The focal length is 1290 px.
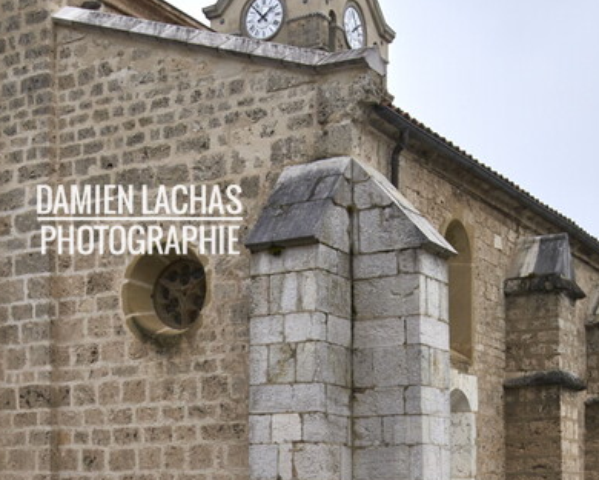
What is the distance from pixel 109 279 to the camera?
40.9ft

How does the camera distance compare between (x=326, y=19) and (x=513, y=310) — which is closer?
(x=513, y=310)

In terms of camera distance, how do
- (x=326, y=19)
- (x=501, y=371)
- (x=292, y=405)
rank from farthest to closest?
(x=326, y=19)
(x=501, y=371)
(x=292, y=405)

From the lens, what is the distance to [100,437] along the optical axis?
12.3m

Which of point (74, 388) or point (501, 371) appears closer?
point (74, 388)

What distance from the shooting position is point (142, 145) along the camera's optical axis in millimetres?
12473

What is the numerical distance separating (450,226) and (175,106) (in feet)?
12.0

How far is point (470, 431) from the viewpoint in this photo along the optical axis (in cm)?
1430

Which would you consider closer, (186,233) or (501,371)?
(186,233)

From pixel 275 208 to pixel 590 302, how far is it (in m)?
8.38

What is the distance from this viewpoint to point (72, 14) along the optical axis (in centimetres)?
1300

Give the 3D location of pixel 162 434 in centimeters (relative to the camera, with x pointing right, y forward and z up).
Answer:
(-127, 1198, -180)

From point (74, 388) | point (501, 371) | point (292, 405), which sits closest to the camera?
point (292, 405)

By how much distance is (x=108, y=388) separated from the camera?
12.3m

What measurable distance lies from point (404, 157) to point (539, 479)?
4417 millimetres

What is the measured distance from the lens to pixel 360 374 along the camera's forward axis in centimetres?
1095

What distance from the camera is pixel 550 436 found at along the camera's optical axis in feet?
49.3

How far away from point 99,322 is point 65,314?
0.44 meters

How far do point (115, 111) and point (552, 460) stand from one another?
6363 mm

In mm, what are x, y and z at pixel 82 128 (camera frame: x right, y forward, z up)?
(-2178, 12845, 1122)

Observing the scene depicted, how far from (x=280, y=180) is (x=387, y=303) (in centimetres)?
148

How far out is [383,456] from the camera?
423 inches

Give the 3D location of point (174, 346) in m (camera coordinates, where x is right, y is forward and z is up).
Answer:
(-1.17, 12.03, -1.00)
